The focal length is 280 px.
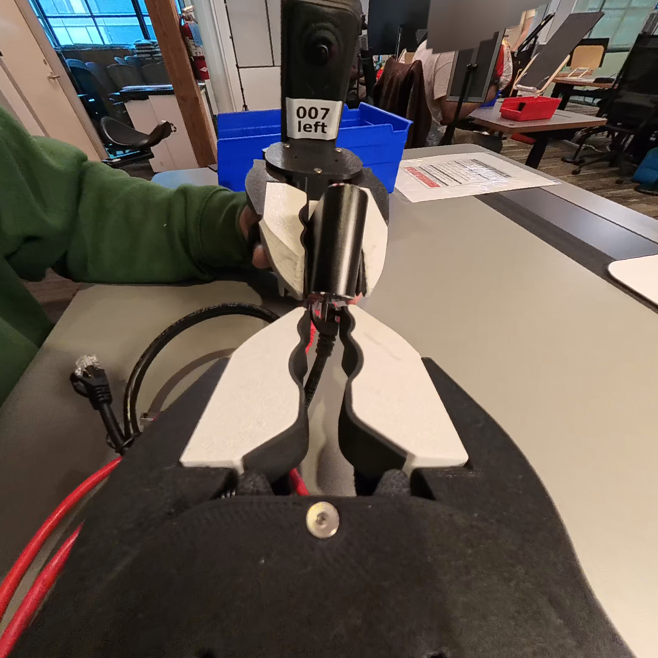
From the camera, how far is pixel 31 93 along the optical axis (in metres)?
2.352

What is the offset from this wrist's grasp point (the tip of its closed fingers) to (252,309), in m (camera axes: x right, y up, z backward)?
(-0.056, 0.006, -0.061)

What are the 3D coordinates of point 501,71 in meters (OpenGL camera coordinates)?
(1.150, 1.722, -1.844)

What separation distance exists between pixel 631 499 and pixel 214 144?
10.597 feet

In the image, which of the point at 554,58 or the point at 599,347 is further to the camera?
the point at 554,58

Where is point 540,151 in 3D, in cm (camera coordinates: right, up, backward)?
(149.7, 125.4, -195.6)

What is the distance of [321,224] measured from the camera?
0.131 metres

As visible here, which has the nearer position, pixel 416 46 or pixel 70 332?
pixel 70 332

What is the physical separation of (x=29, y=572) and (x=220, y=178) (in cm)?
42.0

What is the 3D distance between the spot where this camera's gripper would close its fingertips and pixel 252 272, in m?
0.208

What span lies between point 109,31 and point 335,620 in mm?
6425

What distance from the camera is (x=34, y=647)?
0.040m

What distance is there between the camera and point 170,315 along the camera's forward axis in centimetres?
27.6

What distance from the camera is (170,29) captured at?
193.1cm

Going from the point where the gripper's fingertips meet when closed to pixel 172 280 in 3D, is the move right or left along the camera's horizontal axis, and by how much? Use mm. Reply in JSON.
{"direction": "left", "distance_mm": 172}

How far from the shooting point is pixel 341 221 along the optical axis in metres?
0.126

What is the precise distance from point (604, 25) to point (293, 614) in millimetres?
8438

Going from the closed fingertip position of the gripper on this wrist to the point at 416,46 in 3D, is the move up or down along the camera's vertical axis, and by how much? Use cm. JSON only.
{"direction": "up", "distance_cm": 301.0}

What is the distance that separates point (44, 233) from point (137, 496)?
0.320 meters

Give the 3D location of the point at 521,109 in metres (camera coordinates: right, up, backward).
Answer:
(1.325, 1.514, -1.901)

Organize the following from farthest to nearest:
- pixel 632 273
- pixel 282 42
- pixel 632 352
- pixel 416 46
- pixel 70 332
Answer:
pixel 416 46 → pixel 632 273 → pixel 70 332 → pixel 632 352 → pixel 282 42

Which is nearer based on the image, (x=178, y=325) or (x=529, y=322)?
(x=178, y=325)

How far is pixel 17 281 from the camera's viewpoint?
0.243m

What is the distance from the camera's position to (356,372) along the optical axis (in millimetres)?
89

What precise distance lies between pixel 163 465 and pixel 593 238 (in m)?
0.509

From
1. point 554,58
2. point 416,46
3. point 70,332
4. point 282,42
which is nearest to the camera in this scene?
point 282,42

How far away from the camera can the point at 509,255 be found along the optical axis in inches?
13.28
